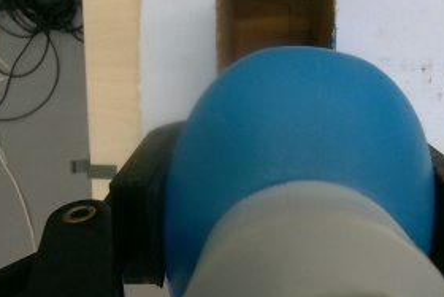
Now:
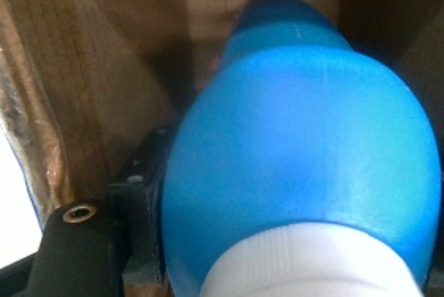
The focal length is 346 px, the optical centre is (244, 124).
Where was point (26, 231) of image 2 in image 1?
hidden
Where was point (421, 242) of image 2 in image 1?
moved
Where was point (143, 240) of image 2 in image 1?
on the gripper
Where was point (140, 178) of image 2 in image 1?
on the gripper
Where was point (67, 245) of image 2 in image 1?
on the gripper
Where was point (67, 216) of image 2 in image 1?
on the gripper
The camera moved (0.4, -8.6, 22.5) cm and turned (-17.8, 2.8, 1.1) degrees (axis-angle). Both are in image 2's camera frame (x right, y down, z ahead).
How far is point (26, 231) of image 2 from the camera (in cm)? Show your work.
In image 1: hidden, so can't triangulate
Depth ≈ 29.3 cm
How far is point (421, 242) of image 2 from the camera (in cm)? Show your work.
In image 1: it moved, so can't triangulate
Depth ≈ 6.6 cm
